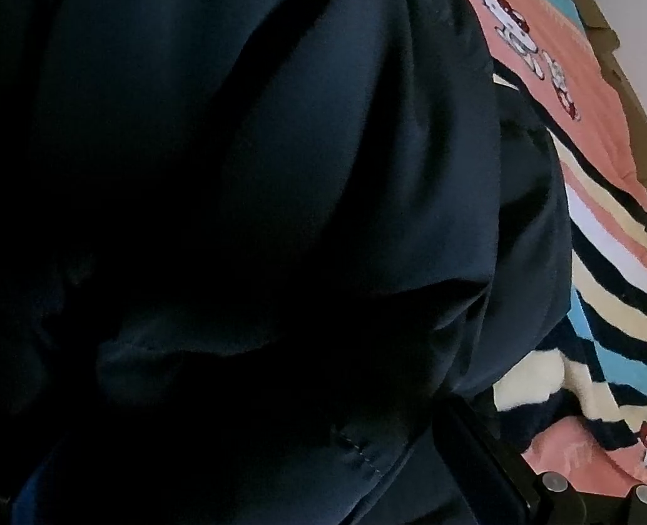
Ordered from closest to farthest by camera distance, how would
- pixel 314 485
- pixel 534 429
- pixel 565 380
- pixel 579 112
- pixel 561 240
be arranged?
pixel 314 485 → pixel 561 240 → pixel 534 429 → pixel 565 380 → pixel 579 112

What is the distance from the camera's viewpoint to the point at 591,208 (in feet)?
1.50

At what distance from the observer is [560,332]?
0.906ft

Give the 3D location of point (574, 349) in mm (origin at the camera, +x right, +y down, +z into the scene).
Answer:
(228, 72, 285)

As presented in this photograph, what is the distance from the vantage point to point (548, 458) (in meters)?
0.27

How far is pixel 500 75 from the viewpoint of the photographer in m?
0.40

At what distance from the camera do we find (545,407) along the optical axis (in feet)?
0.91

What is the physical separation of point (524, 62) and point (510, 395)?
0.49m

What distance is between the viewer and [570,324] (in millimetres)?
286

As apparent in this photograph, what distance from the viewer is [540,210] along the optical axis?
168 millimetres

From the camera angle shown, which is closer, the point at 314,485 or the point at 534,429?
the point at 314,485

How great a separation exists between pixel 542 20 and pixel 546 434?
0.81 m

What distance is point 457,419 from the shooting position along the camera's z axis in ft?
0.30

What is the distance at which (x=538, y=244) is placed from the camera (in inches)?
6.53

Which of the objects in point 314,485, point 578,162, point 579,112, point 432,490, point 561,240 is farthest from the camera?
point 579,112

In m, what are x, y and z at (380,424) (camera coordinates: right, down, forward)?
(0.014, 0.036, 0.082)

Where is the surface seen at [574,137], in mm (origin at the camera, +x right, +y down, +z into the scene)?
(410, -203, 502)

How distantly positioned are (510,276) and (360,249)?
10.5 centimetres

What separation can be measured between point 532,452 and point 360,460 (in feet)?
0.87

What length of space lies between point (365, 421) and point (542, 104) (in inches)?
22.01

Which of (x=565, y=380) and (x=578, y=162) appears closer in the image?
(x=565, y=380)

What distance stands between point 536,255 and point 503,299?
0.03 m
